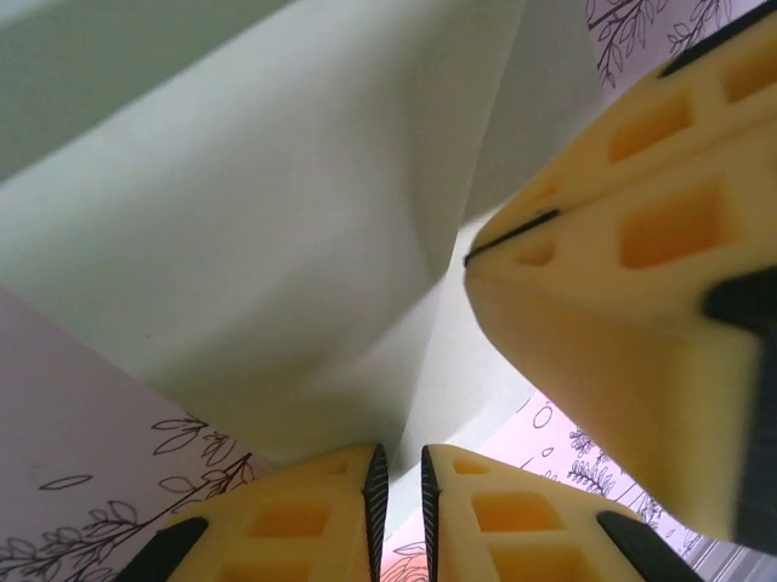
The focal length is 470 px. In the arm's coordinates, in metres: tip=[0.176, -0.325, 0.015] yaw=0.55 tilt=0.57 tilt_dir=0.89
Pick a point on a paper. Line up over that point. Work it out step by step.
Paper: pixel (267, 218)
Spot straight below the gripper: (394, 457)
Offset right in the image ~ -0.022 m
Offset up in the image ~ 0.050 m
Image right, in the arm's axes = (cos(yaw), sin(yaw)) = (cos(0.55), sin(0.55)) = (0.853, 0.523)
Image up, in the arm's axes = (-sin(yaw), cos(yaw)) = (-0.523, 0.853)
Move = offset right * image right + offset up * image up = -0.022 * (0.853, 0.523) + 0.050 * (-0.523, 0.853) = (-0.045, 0.031) m
Target = tip + move = (0.176, -0.325) + (-0.045, 0.031) = (0.131, -0.294) m
Length of the move = sqrt((-0.045)**2 + 0.031**2) = 0.055 m
Lined up before moving (within 0.02 m)? 0.055 >= 0.02, so no
